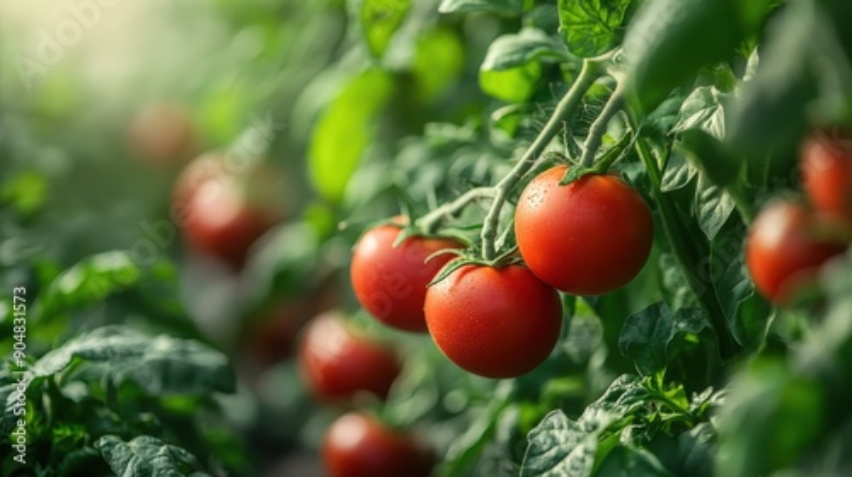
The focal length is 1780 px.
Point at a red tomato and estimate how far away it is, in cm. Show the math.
Pixel: (495, 319)
Endpoints: (426, 309), (559, 329)
Apparent size = √((559 - 426)² + (329 - 309)²) = 134 px
True size ≈ 5.0 cm
Depth = focal length · true size / apparent size = 1780 · 5.0 / 134 = 66.4 cm
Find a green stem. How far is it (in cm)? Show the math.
Pixel: (685, 251)
Endpoints: (631, 118), (731, 356)
Apparent size = √((731 - 631)² + (356 - 118)²) = 258 px
True size ≈ 10.0 cm
Depth = focal length · true size / apparent size = 1780 · 10.0 / 258 = 69.0 cm
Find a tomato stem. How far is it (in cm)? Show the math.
Pixel: (537, 149)
Endpoints: (483, 258), (610, 51)
Apparent size = √((610 - 483)² + (258 - 51)²) = 243 px
True size ≈ 9.1 cm
Depth = focal length · true size / apparent size = 1780 · 9.1 / 243 = 66.7 cm
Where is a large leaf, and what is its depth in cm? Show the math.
Pixel: (143, 362)
Endpoints: (45, 355), (232, 373)
Apparent size = √((232 - 45)² + (373 - 355)²) = 188 px
True size ≈ 8.4 cm
Depth = focal length · true size / apparent size = 1780 · 8.4 / 188 = 79.5 cm
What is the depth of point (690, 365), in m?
0.716
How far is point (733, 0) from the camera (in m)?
0.540
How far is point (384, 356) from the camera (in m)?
1.025
